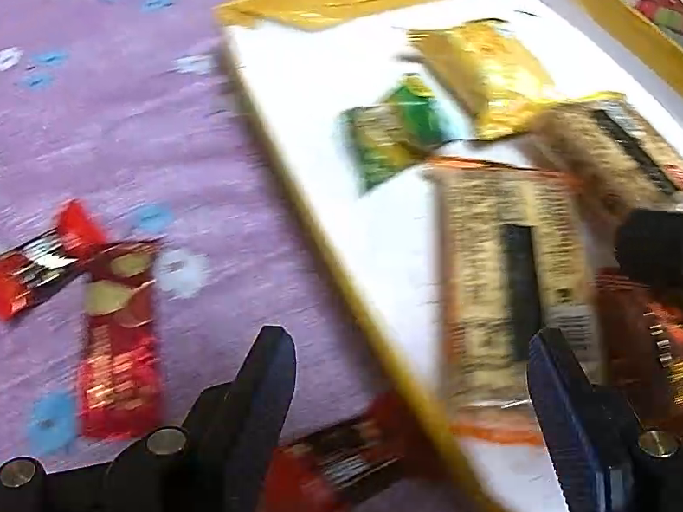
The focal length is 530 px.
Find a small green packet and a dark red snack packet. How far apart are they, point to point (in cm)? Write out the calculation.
Small green packet: at (401, 131), depth: about 23.7 cm
Dark red snack packet: at (117, 373), depth: about 17.0 cm
Offset across the image: about 14.2 cm
Depth offset = 23.7 - 17.0 = 6.7 cm
Total distance = sqrt(offset across the image^2 + depth offset^2) = sqrt(14.2^2 + 6.7^2) = 15.7 cm
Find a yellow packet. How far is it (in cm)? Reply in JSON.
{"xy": [497, 80], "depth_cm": 26.2}
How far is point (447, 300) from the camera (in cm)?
20.2
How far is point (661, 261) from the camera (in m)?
0.121
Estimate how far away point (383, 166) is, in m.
0.243
